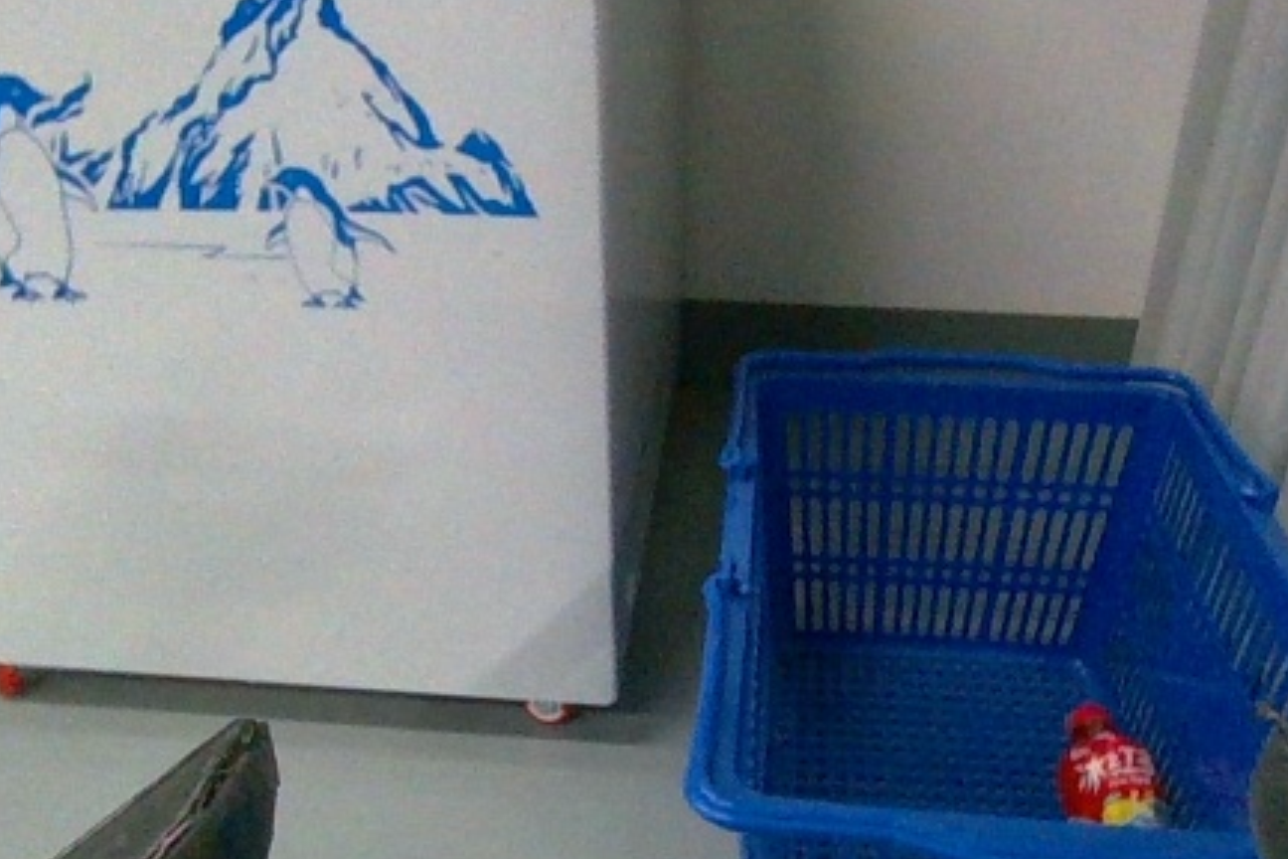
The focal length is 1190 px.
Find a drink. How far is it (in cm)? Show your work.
Location: (1107, 771)
Edges: (1059, 763), (1152, 763)
Size in pixels = 1152 - 1059 = 93 px
Real size ~ 5.8 cm
Distance = focal length * real size / size in pixels = 1190 * 5.8 / 93 = 74.2 cm
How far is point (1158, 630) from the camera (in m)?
0.814
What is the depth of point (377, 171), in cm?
64.6
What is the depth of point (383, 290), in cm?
68.2
